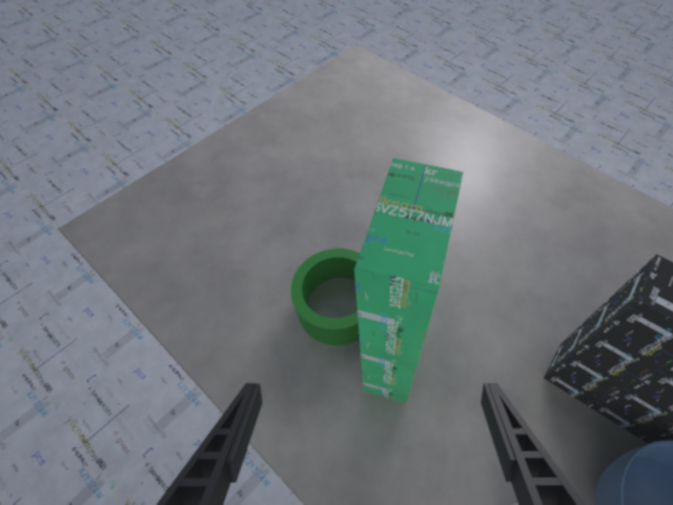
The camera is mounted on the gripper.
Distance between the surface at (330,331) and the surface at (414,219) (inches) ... 9
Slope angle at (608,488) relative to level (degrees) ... 86
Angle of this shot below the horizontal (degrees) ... 57
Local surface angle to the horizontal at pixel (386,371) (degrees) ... 90
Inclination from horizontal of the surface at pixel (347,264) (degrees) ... 89
